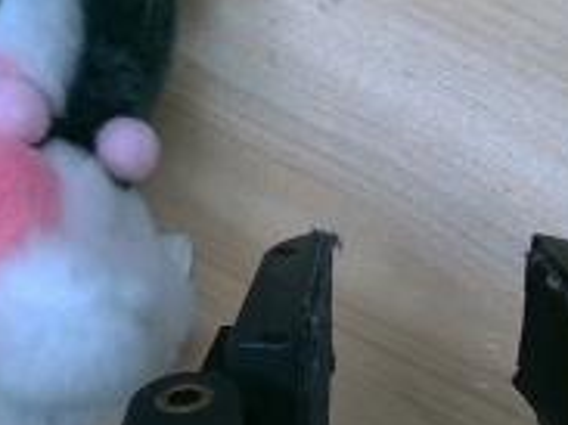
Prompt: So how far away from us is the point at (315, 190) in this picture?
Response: ~13.8 centimeters

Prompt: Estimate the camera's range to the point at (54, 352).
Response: ~8.7 centimeters

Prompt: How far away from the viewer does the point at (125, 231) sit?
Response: ~9.9 centimeters

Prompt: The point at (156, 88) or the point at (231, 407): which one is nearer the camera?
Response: The point at (231, 407)

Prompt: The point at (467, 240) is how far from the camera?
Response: ~13.4 centimeters

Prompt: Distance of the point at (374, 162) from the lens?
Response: ~13.9 centimeters

